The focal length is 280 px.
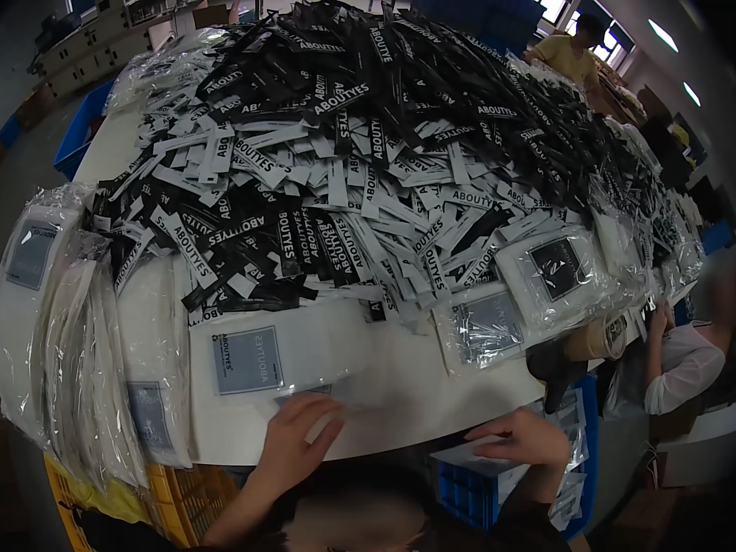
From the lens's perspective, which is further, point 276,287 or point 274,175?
point 276,287

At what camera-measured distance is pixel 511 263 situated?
0.382 meters

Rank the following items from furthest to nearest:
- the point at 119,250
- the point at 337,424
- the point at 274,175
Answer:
1. the point at 119,250
2. the point at 274,175
3. the point at 337,424

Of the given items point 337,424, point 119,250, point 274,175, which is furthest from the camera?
point 119,250

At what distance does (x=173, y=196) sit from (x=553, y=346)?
68.2 cm

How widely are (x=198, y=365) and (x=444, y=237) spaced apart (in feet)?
1.300

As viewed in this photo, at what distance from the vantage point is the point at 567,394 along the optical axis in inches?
23.05

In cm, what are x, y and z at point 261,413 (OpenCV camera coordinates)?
(-14.0, 18.7, 32.9)

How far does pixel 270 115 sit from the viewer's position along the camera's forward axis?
299 mm

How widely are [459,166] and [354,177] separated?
0.159 metres

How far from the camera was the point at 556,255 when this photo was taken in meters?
0.370

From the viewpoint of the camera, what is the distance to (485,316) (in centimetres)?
39.6

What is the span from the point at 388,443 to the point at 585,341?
40.6 centimetres

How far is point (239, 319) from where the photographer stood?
37.0 centimetres

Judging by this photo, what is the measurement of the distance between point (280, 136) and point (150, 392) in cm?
38.1

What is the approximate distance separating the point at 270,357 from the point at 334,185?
0.795 feet

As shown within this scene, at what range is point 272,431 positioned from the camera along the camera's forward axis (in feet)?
0.842

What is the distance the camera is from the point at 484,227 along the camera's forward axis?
0.415 metres

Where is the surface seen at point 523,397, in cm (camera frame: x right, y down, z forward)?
(33.4, 25.5, 49.2)

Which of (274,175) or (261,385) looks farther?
(261,385)

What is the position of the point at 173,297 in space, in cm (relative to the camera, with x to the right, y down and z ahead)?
(-27.6, 3.1, 33.3)

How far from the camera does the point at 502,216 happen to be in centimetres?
40.7
